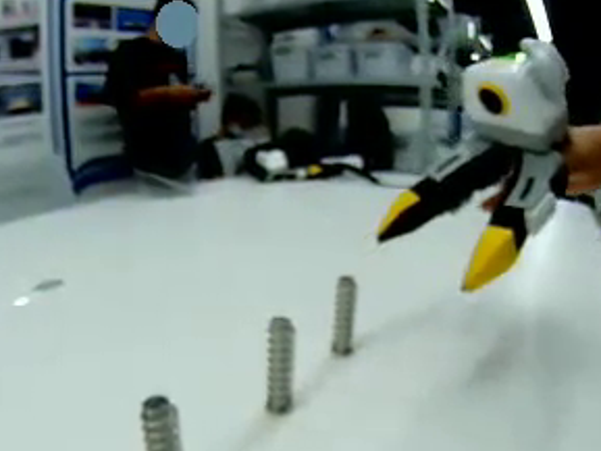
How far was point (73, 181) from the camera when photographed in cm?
212.8

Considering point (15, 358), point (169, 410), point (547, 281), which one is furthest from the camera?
point (547, 281)

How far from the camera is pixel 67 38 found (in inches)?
77.32

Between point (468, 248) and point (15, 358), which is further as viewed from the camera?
point (468, 248)

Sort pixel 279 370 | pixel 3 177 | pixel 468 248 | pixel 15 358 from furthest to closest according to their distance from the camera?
pixel 3 177
pixel 468 248
pixel 15 358
pixel 279 370

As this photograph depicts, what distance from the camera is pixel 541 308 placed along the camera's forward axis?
41.3 cm

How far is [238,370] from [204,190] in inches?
38.40

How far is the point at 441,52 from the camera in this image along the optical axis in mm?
2588

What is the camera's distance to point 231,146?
1584mm

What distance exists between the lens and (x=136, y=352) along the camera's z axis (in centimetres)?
30.6

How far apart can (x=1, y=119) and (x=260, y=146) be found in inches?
52.62

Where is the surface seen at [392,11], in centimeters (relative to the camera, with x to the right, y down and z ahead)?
(62.2, -141.4, 261.5)

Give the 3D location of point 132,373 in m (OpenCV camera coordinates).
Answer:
(-0.115, 0.099, 0.275)

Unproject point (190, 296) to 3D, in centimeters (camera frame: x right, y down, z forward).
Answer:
(-10.8, 6.8, 42.1)

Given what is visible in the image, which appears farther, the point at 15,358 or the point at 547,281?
the point at 547,281

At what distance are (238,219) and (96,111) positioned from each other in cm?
181.4

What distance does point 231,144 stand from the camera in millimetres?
1584

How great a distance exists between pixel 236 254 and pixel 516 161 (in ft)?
1.21

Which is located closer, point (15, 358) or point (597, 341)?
point (15, 358)

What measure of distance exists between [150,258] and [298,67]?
8.508 feet

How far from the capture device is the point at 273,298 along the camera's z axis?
0.42m

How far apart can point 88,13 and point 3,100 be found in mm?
691

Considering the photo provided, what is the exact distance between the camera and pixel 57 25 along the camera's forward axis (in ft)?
6.23
